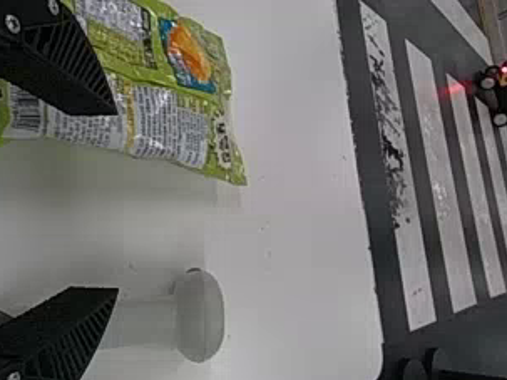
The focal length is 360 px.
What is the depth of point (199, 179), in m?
0.360
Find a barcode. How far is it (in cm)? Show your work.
Location: (27, 121)
Opposite edges: (12, 108), (40, 108)
Apparent size = 40 − 12 = 28 px
Physical size ≈ 1.7 cm
Distance = focal length × physical size ÷ apparent size = 360 × 1.7 ÷ 28 = 21.9 cm
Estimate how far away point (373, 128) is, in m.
2.327
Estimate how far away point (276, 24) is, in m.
0.509
